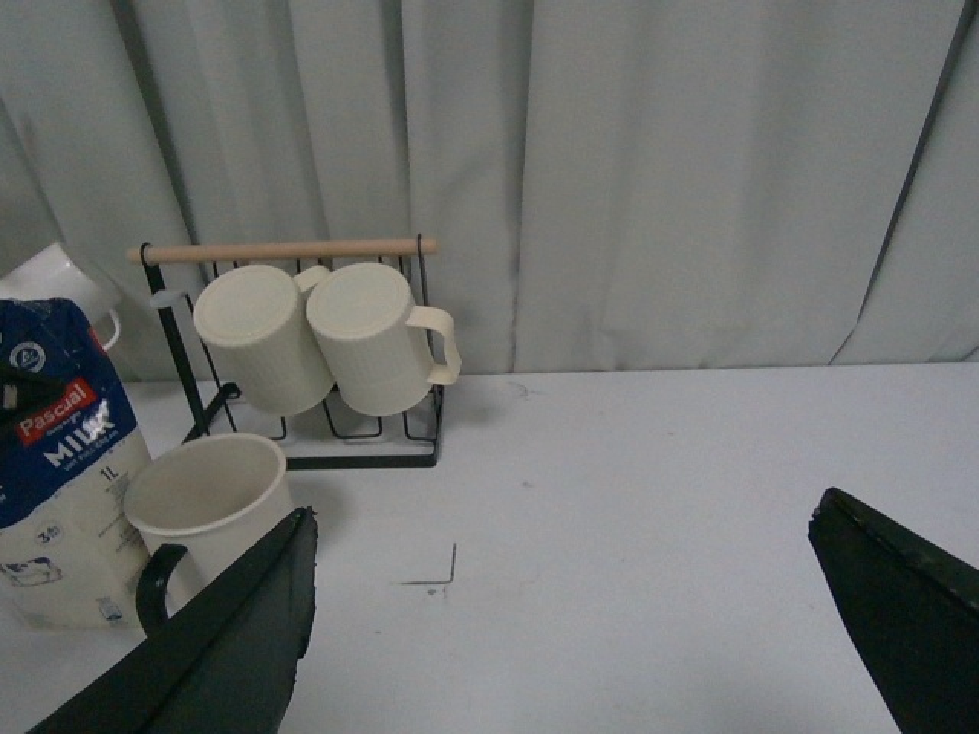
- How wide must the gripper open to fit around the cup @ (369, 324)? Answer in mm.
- 87 mm
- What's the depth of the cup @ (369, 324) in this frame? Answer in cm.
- 41.3 cm
